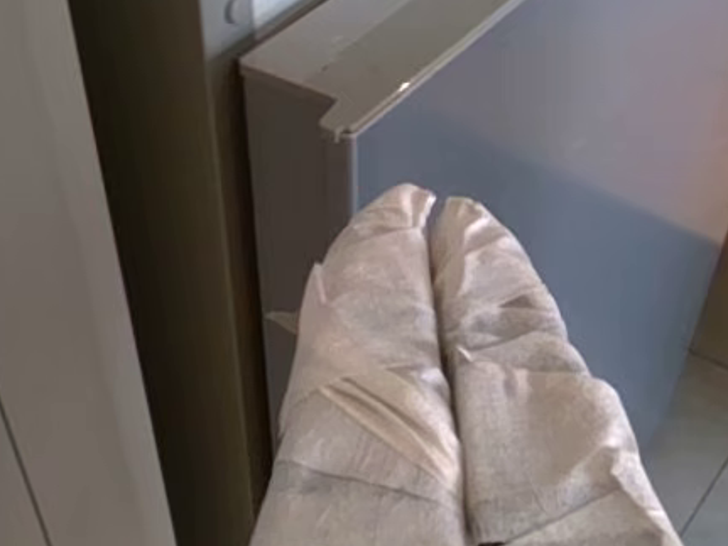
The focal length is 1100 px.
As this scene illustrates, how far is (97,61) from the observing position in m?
0.380

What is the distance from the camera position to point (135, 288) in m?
0.451

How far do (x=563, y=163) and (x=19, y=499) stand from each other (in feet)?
0.959

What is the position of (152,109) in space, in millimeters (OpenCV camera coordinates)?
(-75, -57, 385)

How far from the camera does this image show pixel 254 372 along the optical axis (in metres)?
0.471

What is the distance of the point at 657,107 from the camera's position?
63.6cm

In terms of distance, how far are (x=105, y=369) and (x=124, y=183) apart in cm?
7.3

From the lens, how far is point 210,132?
0.382 meters

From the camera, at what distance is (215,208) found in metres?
0.403

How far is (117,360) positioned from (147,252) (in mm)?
44

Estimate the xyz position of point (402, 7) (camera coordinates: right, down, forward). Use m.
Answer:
(0.013, -0.096, 0.400)

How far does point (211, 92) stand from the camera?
1.227ft

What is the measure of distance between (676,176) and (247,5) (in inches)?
17.77

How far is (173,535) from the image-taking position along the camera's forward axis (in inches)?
21.19

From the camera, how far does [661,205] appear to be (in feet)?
2.463

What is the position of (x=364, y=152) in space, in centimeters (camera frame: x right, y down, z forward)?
(-0.1, -3.8, 35.3)
